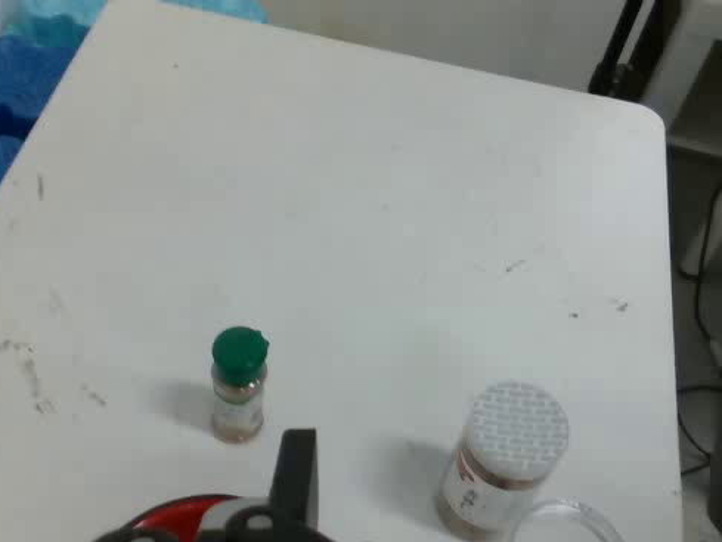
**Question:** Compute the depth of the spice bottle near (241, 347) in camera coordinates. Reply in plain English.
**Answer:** The depth of the spice bottle near (241, 347) is 23.4 inches.

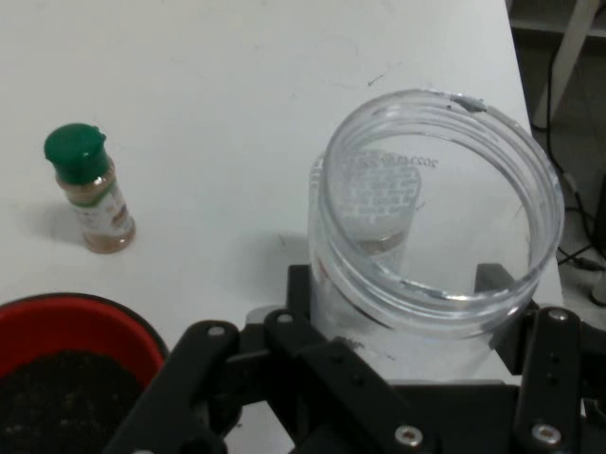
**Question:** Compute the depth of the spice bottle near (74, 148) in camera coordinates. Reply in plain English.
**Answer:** The depth of the spice bottle near (74, 148) is 14.5 inches.

